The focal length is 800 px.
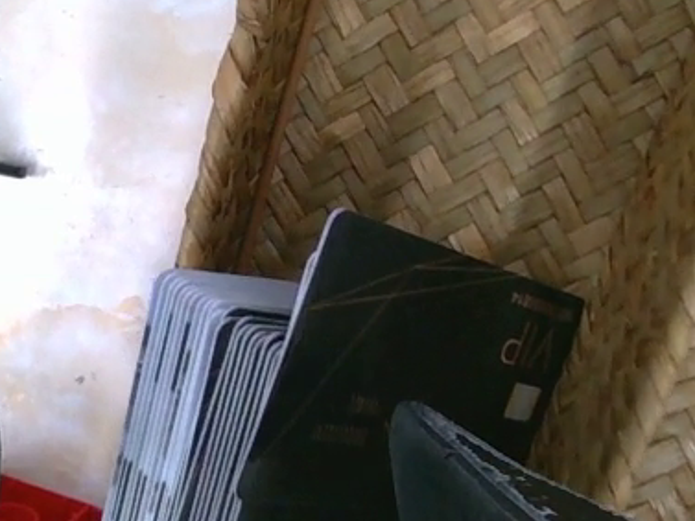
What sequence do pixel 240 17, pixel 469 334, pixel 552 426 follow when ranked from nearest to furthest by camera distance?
1. pixel 240 17
2. pixel 469 334
3. pixel 552 426

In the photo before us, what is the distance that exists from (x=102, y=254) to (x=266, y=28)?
0.087 meters

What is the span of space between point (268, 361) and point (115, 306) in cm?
8.5

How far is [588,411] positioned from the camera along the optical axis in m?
0.168

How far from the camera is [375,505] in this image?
16.1 centimetres

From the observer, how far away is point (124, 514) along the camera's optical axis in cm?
13.9

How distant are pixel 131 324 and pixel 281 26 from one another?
86 mm

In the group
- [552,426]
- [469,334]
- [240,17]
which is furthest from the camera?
[552,426]

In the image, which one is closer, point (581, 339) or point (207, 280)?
point (207, 280)

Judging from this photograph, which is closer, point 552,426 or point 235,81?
point 235,81

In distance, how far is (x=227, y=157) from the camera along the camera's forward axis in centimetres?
14.5

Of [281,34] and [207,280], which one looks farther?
[281,34]

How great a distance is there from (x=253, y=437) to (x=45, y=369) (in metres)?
0.100

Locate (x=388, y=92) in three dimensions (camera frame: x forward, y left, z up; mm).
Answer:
(196, -9, 40)

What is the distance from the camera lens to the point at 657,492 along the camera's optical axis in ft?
0.658

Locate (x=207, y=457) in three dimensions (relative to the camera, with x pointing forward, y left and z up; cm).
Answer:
(13.6, 2.5, -3.5)

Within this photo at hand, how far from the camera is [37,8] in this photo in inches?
7.91

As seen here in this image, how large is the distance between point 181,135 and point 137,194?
19 millimetres

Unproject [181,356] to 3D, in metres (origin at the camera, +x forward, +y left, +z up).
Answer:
(0.137, 0.029, -0.017)

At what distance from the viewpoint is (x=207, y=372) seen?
135mm

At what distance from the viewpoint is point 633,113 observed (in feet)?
0.633

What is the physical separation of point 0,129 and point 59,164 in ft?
0.064

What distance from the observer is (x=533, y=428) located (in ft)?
0.637
